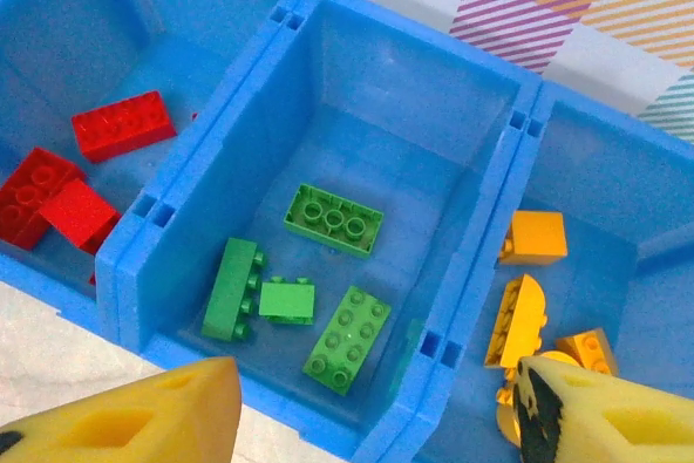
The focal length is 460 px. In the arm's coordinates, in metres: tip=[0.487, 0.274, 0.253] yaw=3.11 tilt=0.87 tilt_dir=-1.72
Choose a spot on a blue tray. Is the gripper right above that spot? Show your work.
Blue tray: pixel (223, 177)
Going straight down, the gripper lands at: (329, 397)
Error right in the picture ≈ -0.067 m
Error up in the picture ≈ 0.113 m
Picture right, in the arm's axes = (cos(yaw), sin(yaw)) = (cos(3.11), sin(3.11)) = (-1.000, 0.032)
Picture up, in the arm's axes = (-sin(yaw), cos(yaw)) = (-0.032, -1.000)
Move = error right * picture right + error up * picture up = -0.067 * (-1.000, 0.032) + 0.113 * (-0.032, -1.000) = (0.063, -0.115) m
New position = tip + move = (0.487, 0.274) + (0.063, -0.115) = (0.550, 0.159) m
Distance to move = sqrt(0.063^2 + (-0.115)^2) = 0.131 m
Lined up (within 0.02 m)? 0.131 >= 0.02, so no
